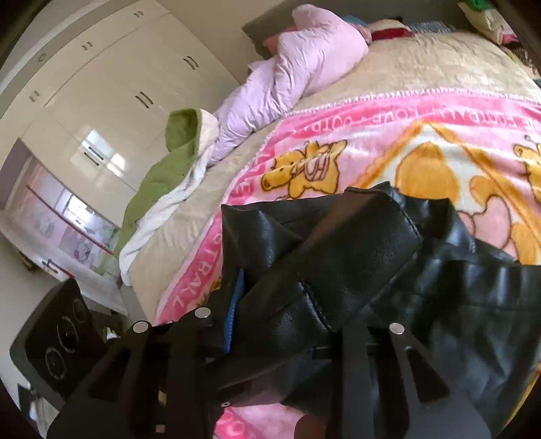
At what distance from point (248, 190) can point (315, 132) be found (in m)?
0.234

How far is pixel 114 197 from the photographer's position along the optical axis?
64.05 inches

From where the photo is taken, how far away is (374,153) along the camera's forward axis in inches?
13.91

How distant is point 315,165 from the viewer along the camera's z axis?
0.422 meters

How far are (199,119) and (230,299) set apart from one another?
76.8cm

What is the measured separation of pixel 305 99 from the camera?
0.738 meters

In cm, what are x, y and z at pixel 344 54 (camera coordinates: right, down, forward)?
(32.2, -71.2, 62.4)

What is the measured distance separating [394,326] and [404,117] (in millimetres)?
472

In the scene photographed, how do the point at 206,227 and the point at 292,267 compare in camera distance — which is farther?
the point at 206,227

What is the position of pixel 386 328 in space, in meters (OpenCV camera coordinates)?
(0.046, 0.042, 0.064)

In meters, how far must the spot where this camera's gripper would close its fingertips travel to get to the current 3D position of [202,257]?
0.395

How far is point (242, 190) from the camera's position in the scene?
21.19 inches

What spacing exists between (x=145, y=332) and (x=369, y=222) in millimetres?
94

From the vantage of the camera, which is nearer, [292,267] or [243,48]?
[292,267]

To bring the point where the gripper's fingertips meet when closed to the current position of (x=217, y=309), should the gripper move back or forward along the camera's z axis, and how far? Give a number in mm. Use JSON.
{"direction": "back", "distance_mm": 49}

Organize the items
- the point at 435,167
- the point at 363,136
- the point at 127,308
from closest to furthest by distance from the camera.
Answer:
the point at 435,167 < the point at 363,136 < the point at 127,308

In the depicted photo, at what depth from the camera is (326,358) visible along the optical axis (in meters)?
0.063

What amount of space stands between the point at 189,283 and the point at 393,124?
0.598 m

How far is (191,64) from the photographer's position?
73.25 inches

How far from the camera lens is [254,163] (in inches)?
23.20

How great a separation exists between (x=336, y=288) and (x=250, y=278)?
48 mm

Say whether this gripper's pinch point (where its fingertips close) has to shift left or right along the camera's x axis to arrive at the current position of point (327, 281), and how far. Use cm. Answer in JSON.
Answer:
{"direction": "right", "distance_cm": 2.0}

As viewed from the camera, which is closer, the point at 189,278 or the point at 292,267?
the point at 292,267

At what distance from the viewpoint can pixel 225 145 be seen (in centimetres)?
80.7

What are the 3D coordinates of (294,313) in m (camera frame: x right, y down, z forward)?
(0.009, 0.033, 0.068)

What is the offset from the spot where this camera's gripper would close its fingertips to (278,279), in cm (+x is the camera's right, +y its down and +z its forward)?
(0.3, -1.3, -4.8)

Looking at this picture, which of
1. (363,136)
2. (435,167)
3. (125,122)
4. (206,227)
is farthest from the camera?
(125,122)
